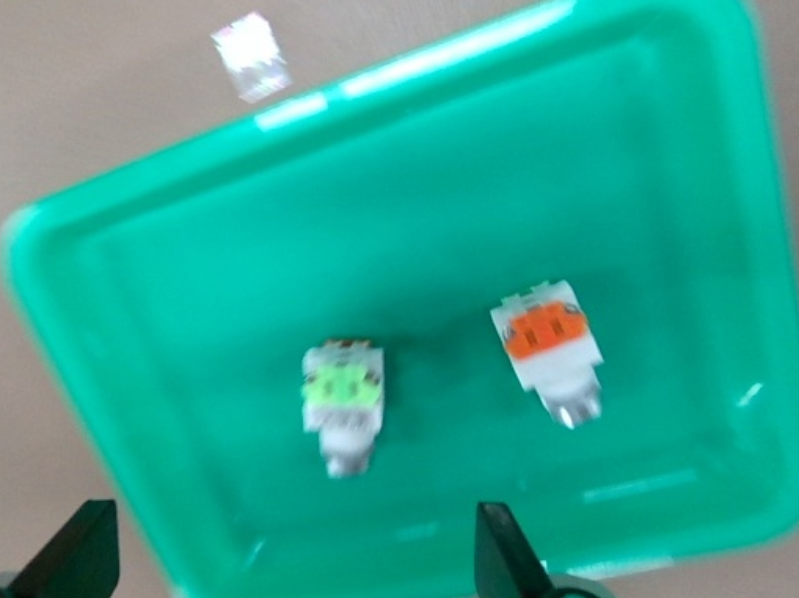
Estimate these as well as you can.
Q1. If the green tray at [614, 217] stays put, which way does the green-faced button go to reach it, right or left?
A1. Right.

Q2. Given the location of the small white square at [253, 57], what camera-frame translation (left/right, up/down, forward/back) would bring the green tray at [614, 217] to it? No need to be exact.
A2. Left by 16 cm, up by 7 cm, back by 0 cm.

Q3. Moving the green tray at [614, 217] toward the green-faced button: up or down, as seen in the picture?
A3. Down.

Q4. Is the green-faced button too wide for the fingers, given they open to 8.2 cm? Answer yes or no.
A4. No.

